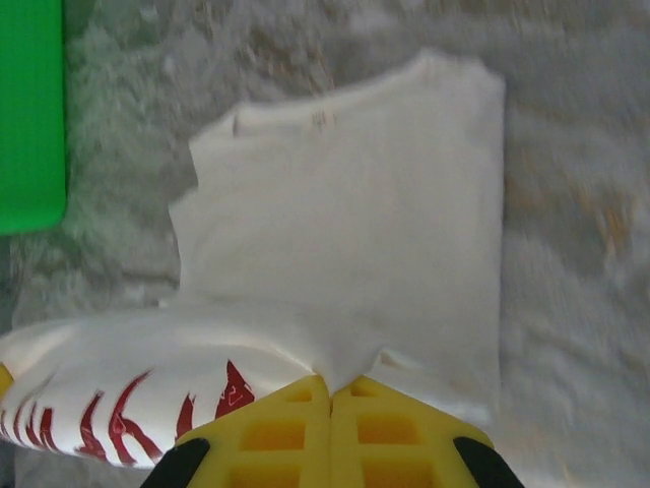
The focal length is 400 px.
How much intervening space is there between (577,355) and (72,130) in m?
0.559

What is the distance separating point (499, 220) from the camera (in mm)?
233

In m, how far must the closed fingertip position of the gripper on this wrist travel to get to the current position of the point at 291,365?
0.013

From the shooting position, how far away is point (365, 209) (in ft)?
0.915

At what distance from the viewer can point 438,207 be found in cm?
25.1

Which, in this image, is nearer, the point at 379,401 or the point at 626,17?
the point at 379,401

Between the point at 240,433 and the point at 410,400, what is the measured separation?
0.107 feet

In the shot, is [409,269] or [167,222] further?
[167,222]

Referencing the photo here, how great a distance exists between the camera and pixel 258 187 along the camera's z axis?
32.9 cm

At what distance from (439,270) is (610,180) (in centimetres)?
10.3

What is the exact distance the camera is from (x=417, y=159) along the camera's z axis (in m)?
0.259

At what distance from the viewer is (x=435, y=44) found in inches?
10.05

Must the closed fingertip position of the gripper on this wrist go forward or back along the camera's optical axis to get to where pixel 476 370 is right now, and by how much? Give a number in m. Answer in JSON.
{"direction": "forward", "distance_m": 0.138}

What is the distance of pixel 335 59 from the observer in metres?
0.293

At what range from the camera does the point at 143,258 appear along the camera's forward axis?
0.410 meters

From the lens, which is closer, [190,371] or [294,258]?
[190,371]

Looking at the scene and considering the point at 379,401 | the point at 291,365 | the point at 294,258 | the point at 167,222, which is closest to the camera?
the point at 379,401

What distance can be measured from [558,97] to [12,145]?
1.668 ft

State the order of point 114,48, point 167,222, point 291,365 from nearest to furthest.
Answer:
point 291,365 < point 167,222 < point 114,48

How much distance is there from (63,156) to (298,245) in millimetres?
364

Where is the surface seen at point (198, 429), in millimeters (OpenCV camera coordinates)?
(-22, 32, 69)

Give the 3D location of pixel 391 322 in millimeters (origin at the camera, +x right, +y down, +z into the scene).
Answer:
(43, 51, 260)

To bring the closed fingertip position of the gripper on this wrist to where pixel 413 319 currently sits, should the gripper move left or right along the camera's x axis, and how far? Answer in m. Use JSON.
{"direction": "right", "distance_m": 0.055}

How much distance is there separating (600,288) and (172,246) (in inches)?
13.65

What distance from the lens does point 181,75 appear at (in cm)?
38.0

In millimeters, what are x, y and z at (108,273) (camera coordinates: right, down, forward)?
(-245, 33, 443)

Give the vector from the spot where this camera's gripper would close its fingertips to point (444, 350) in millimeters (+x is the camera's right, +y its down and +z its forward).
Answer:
(70, 28, 145)
